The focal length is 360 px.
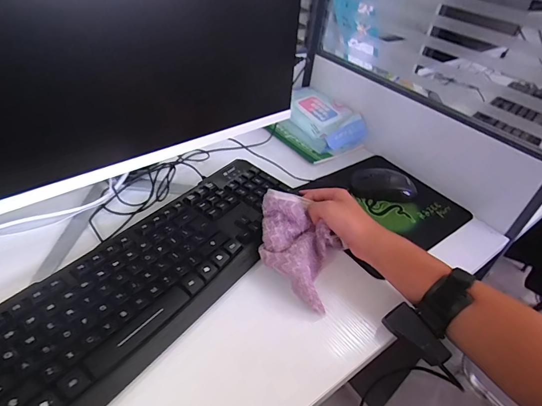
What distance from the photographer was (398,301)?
448 mm

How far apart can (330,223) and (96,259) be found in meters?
0.281

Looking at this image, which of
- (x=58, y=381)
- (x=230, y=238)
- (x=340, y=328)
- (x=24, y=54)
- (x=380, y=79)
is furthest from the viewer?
(x=24, y=54)

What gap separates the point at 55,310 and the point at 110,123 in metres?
0.562

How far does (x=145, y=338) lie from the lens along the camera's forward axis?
35.3 cm

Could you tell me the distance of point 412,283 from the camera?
405mm

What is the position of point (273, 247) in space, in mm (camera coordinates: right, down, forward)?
(2, 56, 444)

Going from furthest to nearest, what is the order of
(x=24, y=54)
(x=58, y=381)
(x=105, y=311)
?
(x=24, y=54) → (x=105, y=311) → (x=58, y=381)

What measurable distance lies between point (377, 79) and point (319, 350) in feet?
1.591

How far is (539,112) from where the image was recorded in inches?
19.19

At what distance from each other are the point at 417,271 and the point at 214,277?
232 mm

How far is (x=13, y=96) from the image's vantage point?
2.441 ft

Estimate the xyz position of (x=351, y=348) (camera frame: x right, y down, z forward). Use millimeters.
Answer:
(91, 165, 403)

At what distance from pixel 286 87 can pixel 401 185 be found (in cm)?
24.8

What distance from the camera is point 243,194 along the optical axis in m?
0.526

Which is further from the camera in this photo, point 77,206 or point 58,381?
point 77,206

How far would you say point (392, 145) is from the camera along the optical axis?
2.300ft

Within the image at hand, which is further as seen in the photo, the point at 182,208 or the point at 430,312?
the point at 182,208

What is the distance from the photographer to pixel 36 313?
34.8 cm

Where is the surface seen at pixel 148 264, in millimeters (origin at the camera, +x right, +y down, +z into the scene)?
(-141, 71, 410)

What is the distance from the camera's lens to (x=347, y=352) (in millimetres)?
401

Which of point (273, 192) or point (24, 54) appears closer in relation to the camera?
point (273, 192)

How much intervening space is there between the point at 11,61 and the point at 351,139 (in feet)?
2.309
